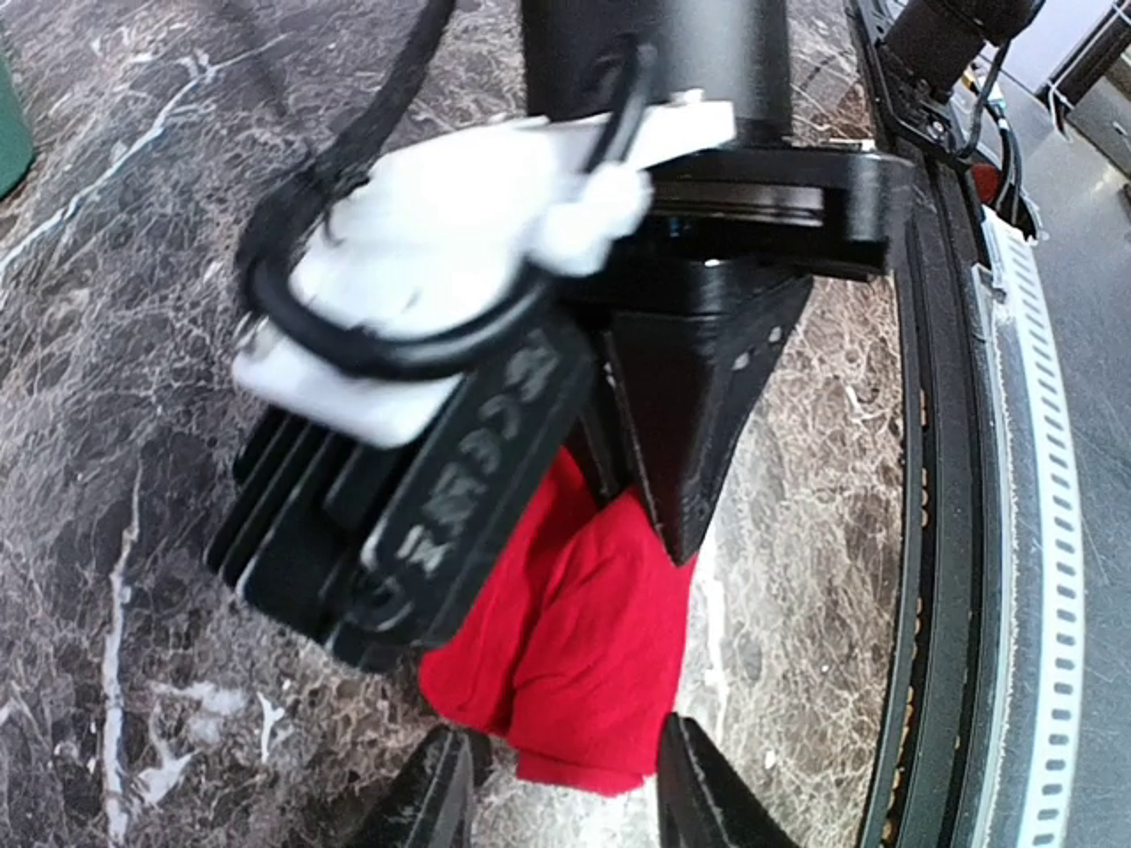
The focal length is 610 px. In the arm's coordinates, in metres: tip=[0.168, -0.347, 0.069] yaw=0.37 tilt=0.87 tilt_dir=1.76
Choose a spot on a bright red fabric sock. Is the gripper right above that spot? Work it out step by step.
Bright red fabric sock: at (562, 661)
Where the gripper would land: (528, 730)
Offset right in the picture ≈ 0.008 m
Offset up in the picture ≈ 0.015 m
Picture right, in the arm's axes = (cos(yaw), sin(yaw)) = (cos(0.37), sin(0.37)) = (0.932, 0.362)
Picture up, in the arm's axes = (-sin(yaw), cos(yaw)) = (-0.362, 0.932)
Move = offset right × picture right + offset up × picture up = 0.008 × (0.932, 0.362) + 0.015 × (-0.362, 0.932) = (0.002, 0.017) m
Target = tip + move = (0.168, -0.347) + (0.002, 0.017) = (0.170, -0.330) m
Distance to move = √(0.002² + 0.017²) = 0.017 m
Lined up (within 0.02 m)? 0.017 < 0.02, so yes
